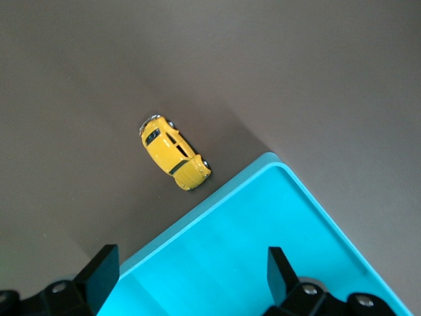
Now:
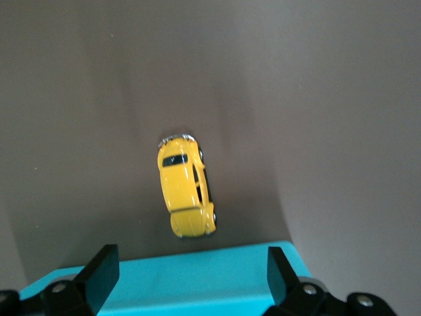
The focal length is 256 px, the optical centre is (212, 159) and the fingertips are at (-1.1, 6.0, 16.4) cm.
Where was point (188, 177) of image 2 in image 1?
[169, 144]
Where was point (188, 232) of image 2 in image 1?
[191, 182]
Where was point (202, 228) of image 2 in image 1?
[199, 174]
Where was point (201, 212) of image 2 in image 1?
[191, 163]
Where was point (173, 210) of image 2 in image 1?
[172, 172]
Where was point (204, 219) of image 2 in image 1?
[196, 167]
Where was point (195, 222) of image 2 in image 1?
[191, 173]
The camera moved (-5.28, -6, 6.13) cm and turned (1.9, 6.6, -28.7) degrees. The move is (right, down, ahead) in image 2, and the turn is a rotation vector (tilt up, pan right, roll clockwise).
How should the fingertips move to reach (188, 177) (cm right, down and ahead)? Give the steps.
Match in image 1: (169, 144)
Lens distortion: small
Without the rotation = (169, 144) rotated by (-1.9, -6.6, 28.7) degrees = (150, 125)
Disparity in y = 125 − 177 = -52 px
Pixels from centre = 125 − 159 = -34 px
Depth = (focal length × move down − pixels from centre × move ahead) ÷ disparity = (256 × (-6) − (-34) × 6.13) ÷ (-52) = (-1536 − (-208.42)) ÷ (-52) = -1327.58 ÷ (-52) = 25.5 cm
Right of the camera = (x − centre x) × depth ÷ focal length = (188 − 212) × 25.5 ÷ 256 = -2.4 cm
Down from the camera = (y − centre y) × depth ÷ focal length = (177 − 159) × 25.5 ÷ 256 = 1.8 cm
From the fingertips = (right, down, depth) − fingertips = (-2.4, 1.8, 25.5) − (-1.1, 6.0, 16.4) = (-1.3, -4.2, 9.1) cm
Between the fingers? no
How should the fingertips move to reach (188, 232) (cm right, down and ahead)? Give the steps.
Match in image 1: (191, 182)
Lens distortion: small
Without the rotation = (191, 182) rotated by (-1.9, -6.6, 28.7) degrees = (151, 170)
Disparity in y = 170 − 232 = -62 px
Pixels from centre = 170 − 159 = 11 px
Depth = (focal length × move down − pixels from centre × move ahead) ÷ disparity = (256 × (-6) − 11 × 6.13) ÷ (-62) = (-1536 − 67.43) ÷ (-62) = -1603.43 ÷ (-62) = 25.9 cm
Right of the camera = (x − centre x) × depth ÷ focal length = (188 − 212) × 25.9 ÷ 256 = -2.4 cm
Down from the camera = (y − centre y) × depth ÷ focal length = (232 − 159) × 25.9 ÷ 256 = 7.4 cm
From the fingertips = (right, down, depth) − fingertips = (-2.4, 7.4, 25.9) − (-1.1, 6.0, 16.4) = (-1.3, 1.4, 9.5) cm
Between the fingers? no
